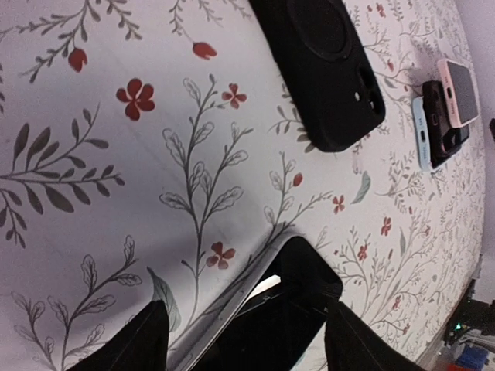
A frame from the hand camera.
To grasp the phone at 454,73, the jaws have to slide right.
Projected onto the approach axis, the distance from the fingertips to the phone at 454,73 comes to 17 centimeters.
In the tool frame, the up-or-down offset from the tool line to the phone at 454,73 is 10 centimeters up.
